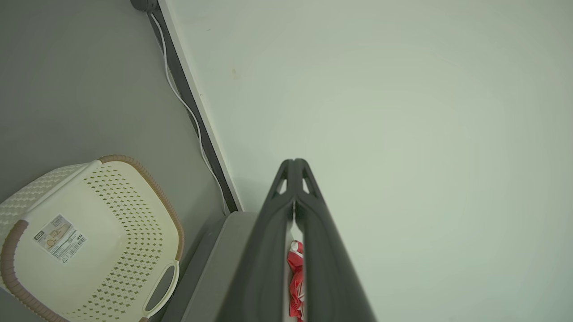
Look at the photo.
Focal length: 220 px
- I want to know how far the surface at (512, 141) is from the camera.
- 538 millimetres.
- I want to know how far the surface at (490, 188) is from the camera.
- 630 millimetres.
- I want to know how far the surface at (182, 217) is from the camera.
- 625 millimetres.
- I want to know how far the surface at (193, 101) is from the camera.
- 633 millimetres.
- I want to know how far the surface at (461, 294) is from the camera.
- 979 millimetres.
